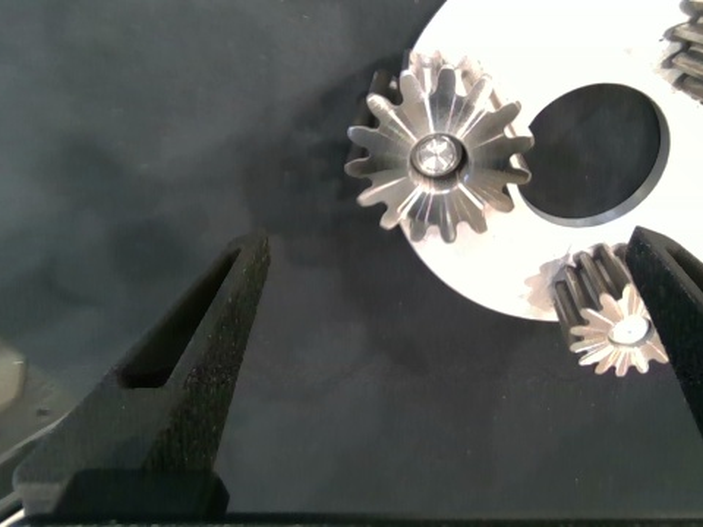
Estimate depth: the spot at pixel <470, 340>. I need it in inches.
8.2in
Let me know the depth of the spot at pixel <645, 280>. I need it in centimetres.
10.9cm
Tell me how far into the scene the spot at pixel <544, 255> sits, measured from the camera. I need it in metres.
0.175m
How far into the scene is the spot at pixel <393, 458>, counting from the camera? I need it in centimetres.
25.7cm
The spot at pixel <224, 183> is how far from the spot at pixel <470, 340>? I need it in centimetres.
12.1cm
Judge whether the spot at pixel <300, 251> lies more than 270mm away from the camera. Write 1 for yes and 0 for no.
0
